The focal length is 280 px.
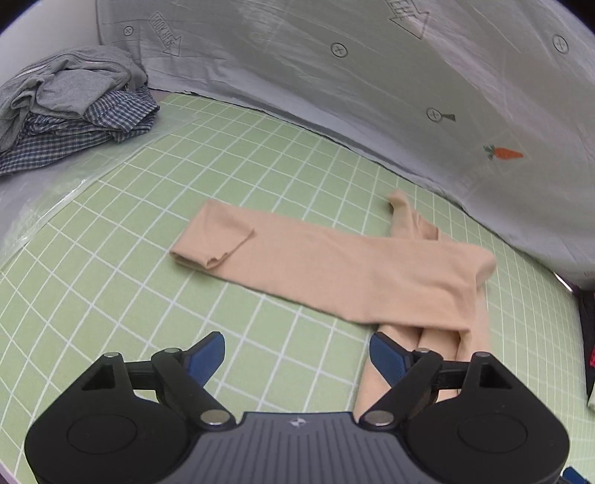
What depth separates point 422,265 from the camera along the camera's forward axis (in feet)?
0.97

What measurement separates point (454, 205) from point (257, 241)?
381mm

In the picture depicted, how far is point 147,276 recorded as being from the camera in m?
0.25

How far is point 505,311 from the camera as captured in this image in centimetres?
34.6

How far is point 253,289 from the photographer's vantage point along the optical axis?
10.63 inches

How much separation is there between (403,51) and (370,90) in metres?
0.10

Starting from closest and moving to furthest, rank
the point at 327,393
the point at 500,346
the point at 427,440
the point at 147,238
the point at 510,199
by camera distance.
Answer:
the point at 427,440, the point at 327,393, the point at 147,238, the point at 500,346, the point at 510,199

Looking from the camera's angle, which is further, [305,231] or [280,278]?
[305,231]

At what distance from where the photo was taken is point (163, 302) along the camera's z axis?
240 mm

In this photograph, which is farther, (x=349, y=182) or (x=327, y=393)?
(x=349, y=182)

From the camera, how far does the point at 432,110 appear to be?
351mm

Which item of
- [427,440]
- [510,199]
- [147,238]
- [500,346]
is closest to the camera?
[427,440]

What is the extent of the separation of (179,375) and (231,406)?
0.15 m

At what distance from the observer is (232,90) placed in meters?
0.44

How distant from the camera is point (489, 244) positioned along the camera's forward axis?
0.42 metres

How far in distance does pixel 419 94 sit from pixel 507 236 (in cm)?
32.3

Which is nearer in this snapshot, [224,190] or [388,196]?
[224,190]

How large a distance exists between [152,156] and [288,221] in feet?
0.73

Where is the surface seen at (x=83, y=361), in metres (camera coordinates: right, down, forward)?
(-0.194, 0.081, 0.189)

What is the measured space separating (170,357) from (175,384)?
0.73 inches

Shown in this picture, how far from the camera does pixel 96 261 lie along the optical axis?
239 millimetres

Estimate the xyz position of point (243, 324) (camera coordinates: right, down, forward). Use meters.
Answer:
(-0.048, 0.048, 0.249)

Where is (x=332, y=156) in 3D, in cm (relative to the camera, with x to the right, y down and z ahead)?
(5.9, -18.5, 42.0)
